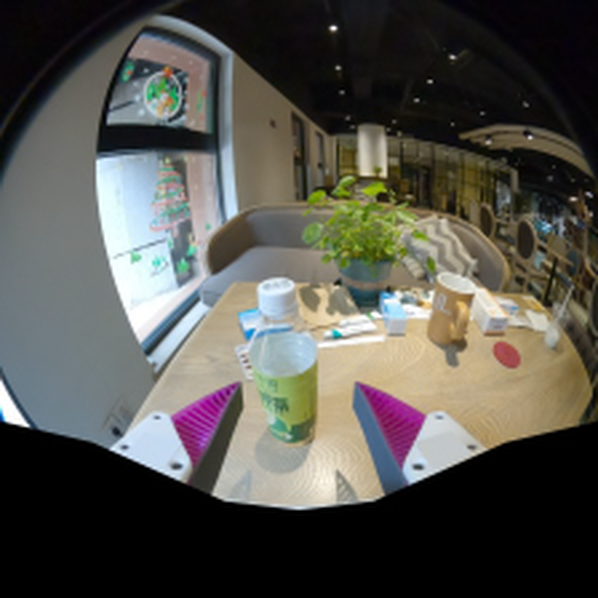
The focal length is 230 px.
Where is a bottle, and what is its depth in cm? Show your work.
Position in the image: (284, 353)
Endpoints: (252, 361), (316, 361)
Span in the image = 316 − 252 = 64 px
Actual span ≈ 5.5 cm
Depth = focal length × actual span ÷ span in the image = 230 × 5.5 ÷ 64 = 19.8 cm
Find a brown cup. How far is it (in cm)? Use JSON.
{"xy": [452, 294], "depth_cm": 35.7}
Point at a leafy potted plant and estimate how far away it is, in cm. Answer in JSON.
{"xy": [364, 238], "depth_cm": 47.6}
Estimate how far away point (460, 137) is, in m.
3.613
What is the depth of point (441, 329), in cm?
39.6
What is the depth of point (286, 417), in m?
0.219
